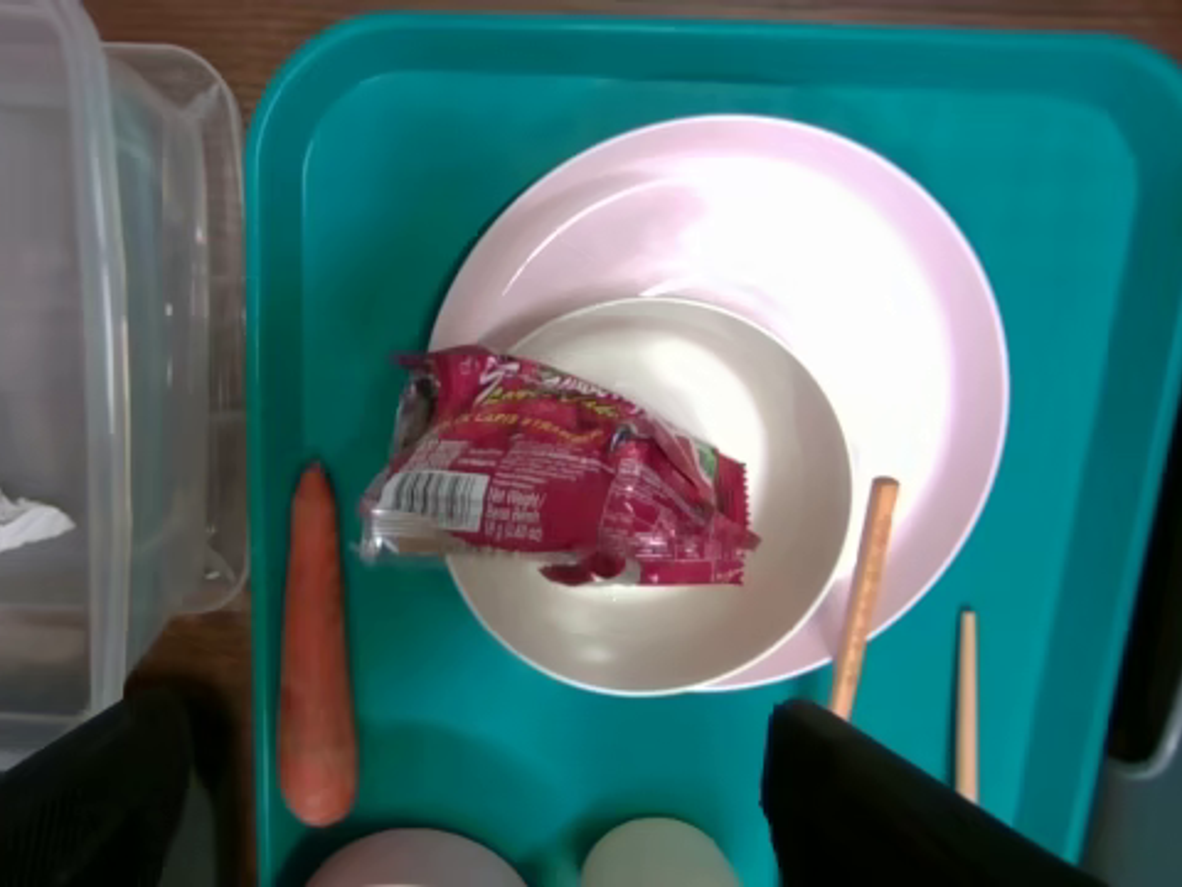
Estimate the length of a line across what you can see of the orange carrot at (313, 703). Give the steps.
Actual span ≈ 12.4 cm
Edges: (301, 480), (321, 826)
Span in the image = √((321 − 301)² + (826 − 480)²) = 347 px
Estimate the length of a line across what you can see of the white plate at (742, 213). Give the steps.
Actual span ≈ 17.2 cm
Edges: (544, 180), (997, 468)
Span in the image = √((997 − 544)² + (468 − 180)²) = 537 px
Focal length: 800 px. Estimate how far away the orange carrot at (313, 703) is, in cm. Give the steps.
Depth = focal length × actual span / span in the image = 800 × 12.4 / 347 = 28.6 cm
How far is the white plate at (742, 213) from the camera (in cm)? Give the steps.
Depth = focal length × actual span / span in the image = 800 × 17.2 / 537 = 25.6 cm
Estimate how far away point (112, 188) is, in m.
0.17
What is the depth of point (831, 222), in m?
0.25
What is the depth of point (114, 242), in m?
0.17
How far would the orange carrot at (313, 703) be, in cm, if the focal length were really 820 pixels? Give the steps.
Depth = focal length × actual span / span in the image = 820 × 12.4 / 347 = 29.3 cm
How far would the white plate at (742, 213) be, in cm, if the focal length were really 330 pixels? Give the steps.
Depth = focal length × actual span / span in the image = 330 × 17.2 / 537 = 10.6 cm
